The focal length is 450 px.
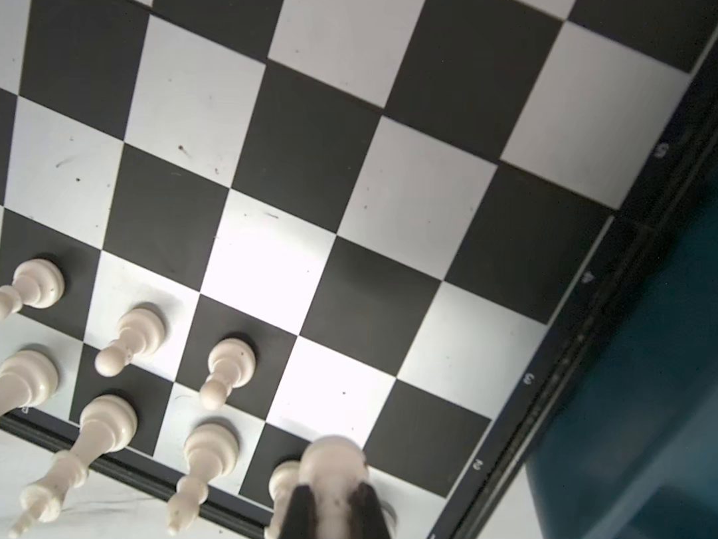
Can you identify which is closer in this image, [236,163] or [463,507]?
[236,163]

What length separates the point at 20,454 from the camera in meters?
0.201

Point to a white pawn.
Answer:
(333, 478)

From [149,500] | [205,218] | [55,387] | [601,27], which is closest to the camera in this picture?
[601,27]

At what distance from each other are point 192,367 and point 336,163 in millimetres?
85

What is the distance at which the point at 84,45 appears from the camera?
0.125 metres

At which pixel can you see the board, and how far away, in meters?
(191, 85), 0.126 meters

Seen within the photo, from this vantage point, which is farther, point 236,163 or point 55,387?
point 55,387

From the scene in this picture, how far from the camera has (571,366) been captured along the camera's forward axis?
0.146 meters

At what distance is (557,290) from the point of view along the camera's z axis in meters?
0.140

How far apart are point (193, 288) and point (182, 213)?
2.4 cm

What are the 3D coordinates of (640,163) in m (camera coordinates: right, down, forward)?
(0.077, -0.028, 0.128)

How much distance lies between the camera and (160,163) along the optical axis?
134mm

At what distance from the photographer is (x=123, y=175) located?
136 mm

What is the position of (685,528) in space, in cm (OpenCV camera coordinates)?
(12.4, 9.2, 18.3)

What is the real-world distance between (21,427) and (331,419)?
12.3cm

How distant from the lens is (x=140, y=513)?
0.207 meters

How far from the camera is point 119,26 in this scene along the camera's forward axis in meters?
0.123
